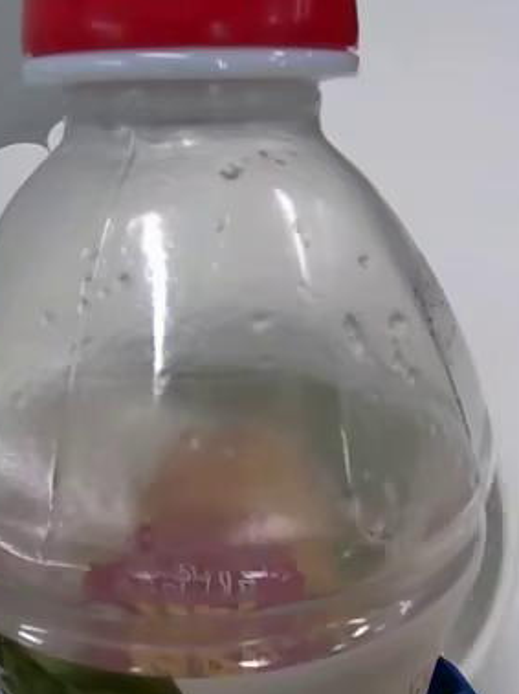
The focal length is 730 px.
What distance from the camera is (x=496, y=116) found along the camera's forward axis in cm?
75.4

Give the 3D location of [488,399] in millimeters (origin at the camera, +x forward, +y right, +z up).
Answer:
(564, 174, -41)

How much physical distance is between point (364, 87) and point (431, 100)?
73 millimetres

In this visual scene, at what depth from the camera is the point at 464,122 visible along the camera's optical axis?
29.65 inches

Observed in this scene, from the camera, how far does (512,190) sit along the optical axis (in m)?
0.690

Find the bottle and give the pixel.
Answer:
(202, 441)

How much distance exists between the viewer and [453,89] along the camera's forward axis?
0.787 meters

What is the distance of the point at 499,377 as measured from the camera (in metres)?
0.575

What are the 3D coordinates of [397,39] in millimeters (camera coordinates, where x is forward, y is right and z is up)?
(849, 150, 337)

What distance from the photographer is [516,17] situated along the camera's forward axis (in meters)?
0.852

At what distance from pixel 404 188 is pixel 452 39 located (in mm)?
241

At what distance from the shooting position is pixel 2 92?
4.781 ft

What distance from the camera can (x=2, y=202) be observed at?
0.748 m
